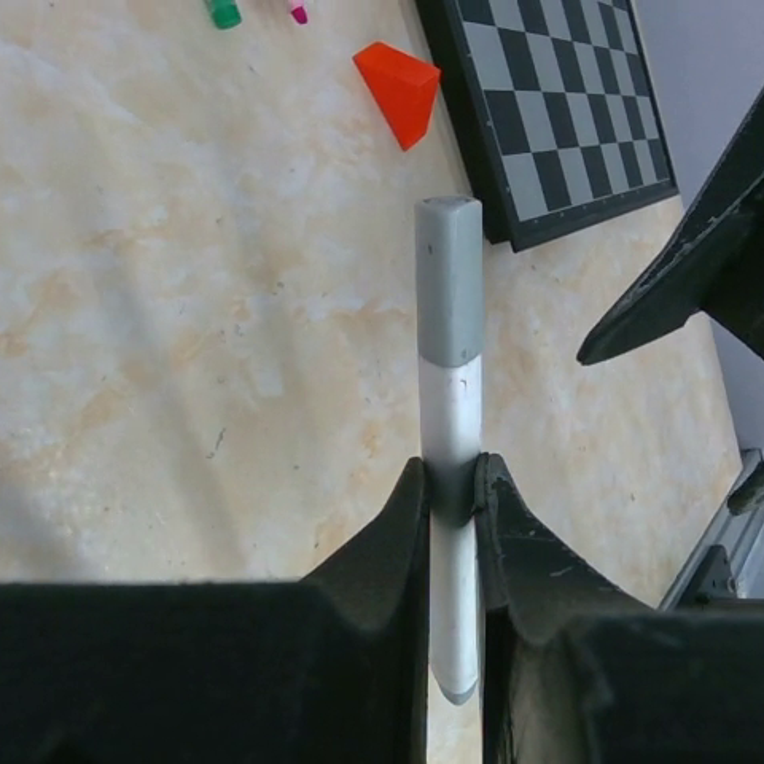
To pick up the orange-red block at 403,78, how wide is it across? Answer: Roughly 1.3 in.
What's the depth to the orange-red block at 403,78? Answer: Roughly 12.5 in.
